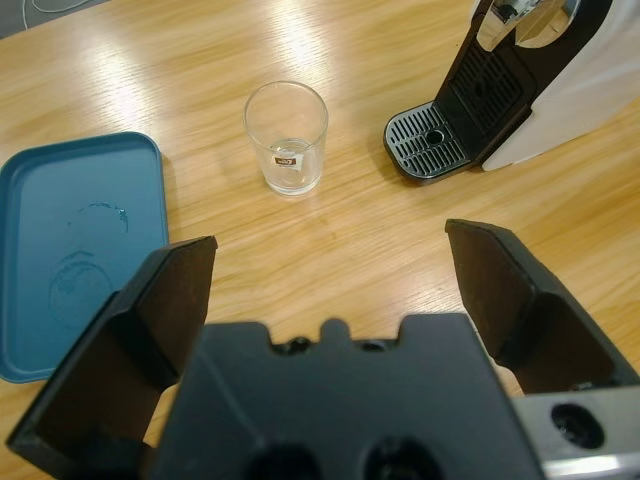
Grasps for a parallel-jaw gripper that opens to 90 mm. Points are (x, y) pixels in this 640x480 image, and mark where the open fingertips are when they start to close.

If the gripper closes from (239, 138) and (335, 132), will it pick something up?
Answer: Yes

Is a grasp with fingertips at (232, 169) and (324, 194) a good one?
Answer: No

